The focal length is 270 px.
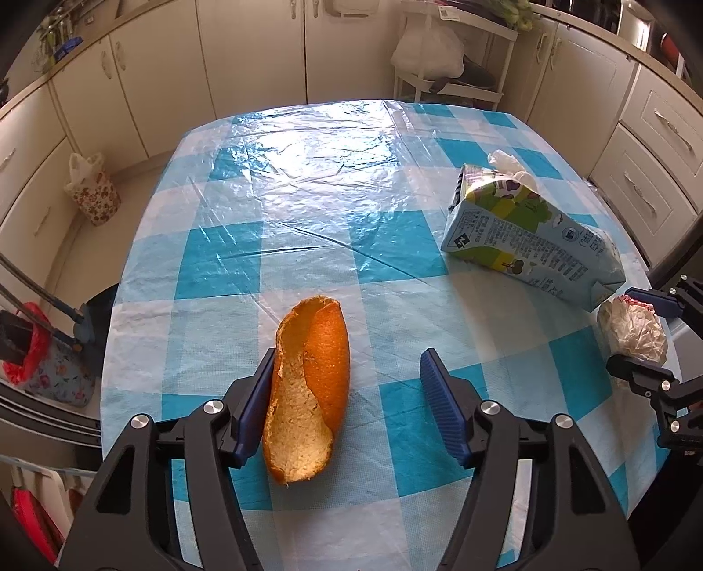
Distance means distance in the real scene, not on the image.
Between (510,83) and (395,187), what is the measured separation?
101.1 centimetres

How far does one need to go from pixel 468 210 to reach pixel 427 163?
4.34 inches

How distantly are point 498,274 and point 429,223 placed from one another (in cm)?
5.9

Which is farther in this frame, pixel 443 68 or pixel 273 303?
pixel 443 68

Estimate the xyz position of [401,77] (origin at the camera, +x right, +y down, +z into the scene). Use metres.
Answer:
(0.182, -0.734, 0.732)

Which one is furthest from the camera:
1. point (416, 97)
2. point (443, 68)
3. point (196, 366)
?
point (416, 97)

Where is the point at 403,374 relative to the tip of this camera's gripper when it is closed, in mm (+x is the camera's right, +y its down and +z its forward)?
(26, 9, -6)

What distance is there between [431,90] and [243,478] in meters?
0.87

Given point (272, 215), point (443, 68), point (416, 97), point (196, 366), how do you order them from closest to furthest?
point (196, 366), point (272, 215), point (443, 68), point (416, 97)

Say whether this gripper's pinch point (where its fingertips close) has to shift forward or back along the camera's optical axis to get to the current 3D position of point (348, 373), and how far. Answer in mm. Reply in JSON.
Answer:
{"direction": "back", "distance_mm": 20}

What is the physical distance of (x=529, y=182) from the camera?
192 millimetres

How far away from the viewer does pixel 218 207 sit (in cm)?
18.0

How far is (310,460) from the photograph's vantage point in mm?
85

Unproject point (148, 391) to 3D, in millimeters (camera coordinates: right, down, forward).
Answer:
(-108, 57, 107)

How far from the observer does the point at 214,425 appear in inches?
2.63

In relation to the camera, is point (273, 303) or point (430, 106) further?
point (430, 106)

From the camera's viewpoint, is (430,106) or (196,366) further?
(430,106)

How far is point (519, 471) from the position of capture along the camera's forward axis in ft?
0.31

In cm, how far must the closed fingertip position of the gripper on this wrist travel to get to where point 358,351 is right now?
0.5

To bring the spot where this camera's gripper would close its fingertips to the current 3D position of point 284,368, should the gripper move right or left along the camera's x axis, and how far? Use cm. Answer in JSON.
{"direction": "left", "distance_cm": 2.6}

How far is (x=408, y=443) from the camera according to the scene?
10.7 centimetres

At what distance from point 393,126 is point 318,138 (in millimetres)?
84

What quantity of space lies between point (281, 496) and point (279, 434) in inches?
1.48

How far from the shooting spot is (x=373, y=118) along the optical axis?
260 mm

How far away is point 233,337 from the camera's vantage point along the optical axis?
0.424 feet

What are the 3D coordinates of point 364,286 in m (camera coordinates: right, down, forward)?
(0.008, 0.001, 0.151)

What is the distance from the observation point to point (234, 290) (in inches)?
5.67
